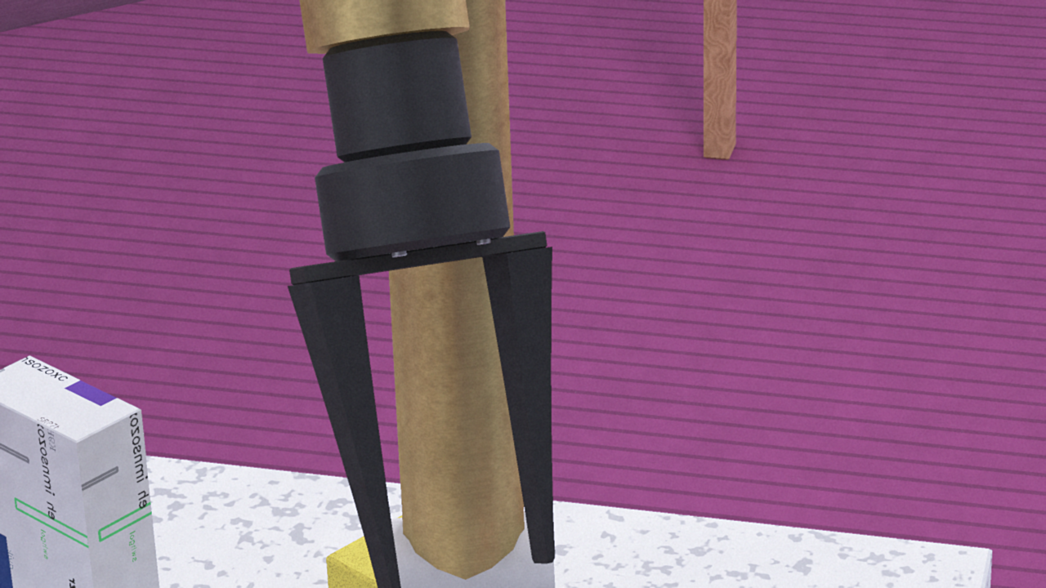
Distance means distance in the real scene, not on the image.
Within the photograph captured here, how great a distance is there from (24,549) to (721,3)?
2.73m

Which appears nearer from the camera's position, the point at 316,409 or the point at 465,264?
the point at 465,264

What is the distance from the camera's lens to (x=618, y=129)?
4.36 metres

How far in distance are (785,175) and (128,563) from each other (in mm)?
2784

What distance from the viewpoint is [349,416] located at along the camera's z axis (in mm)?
987

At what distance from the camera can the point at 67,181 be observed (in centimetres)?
425.6

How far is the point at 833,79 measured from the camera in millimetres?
4507

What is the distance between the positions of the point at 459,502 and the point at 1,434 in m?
0.30

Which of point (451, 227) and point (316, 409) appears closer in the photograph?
point (451, 227)

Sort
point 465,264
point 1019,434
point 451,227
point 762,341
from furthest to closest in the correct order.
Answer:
point 762,341 → point 1019,434 → point 465,264 → point 451,227

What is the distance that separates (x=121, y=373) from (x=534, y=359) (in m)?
2.76

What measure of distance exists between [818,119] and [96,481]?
3007 mm

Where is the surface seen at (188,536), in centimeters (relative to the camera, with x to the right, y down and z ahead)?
(-19.4, 14.1, 166.9)

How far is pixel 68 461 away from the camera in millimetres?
1458

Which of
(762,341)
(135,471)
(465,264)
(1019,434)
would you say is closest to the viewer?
(465,264)

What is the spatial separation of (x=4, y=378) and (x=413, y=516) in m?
0.28

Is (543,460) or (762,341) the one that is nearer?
(543,460)

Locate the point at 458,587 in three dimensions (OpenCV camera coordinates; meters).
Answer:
(-0.030, 0.137, 1.339)

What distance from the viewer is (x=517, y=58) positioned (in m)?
4.62

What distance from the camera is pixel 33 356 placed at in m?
3.78

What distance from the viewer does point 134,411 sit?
1472mm

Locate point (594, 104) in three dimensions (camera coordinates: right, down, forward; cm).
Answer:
(11.1, -29.3, 444.7)

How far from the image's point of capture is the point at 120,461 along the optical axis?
1474 millimetres
